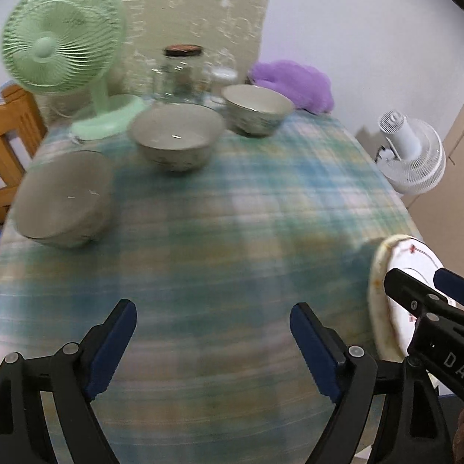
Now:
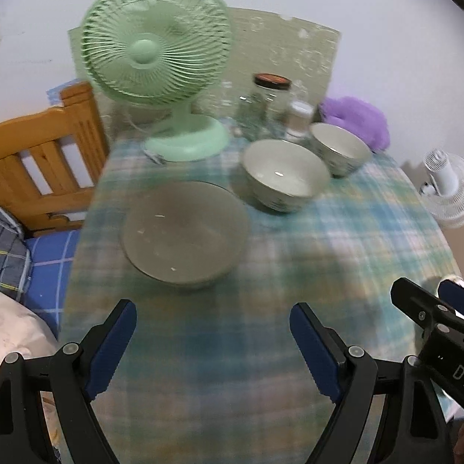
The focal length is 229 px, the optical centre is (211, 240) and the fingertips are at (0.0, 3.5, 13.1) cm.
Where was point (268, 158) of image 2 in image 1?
[164, 122]
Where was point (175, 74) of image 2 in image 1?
[72, 62]
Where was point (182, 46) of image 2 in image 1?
[75, 37]
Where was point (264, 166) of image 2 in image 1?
[160, 130]
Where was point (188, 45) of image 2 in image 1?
[81, 35]
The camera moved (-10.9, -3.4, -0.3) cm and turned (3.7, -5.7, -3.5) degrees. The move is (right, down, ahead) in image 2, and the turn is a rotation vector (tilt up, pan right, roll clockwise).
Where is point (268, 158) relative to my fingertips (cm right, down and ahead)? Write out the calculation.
Match in image 1: (164, 122)
Lens distortion: too large to triangulate
Depth by eye ~ 31.6 cm
Right of the camera ~ 8.4 cm
Down from the camera ~ -12.2 cm
Offset = (right, down, depth) - fingertips = (8.4, -12.2, 31.6) - (0.0, 3.5, 13.1) = (8.4, -15.7, 18.5) cm
Would closing now pinch that exact spot? no
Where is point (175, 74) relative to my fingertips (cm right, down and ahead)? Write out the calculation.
Match in image 1: (72, 62)
Lens distortion: too large to triangulate
Depth by eye ~ 22.6 cm
Right of the camera ~ -4.5 cm
Down from the camera ~ -20.7 cm
Offset = (right, down, depth) - fingertips = (-4.5, -20.7, 22.6) - (0.0, 3.5, 13.1) = (-4.5, -24.2, 9.5) cm
Would closing now pinch that exact spot? no
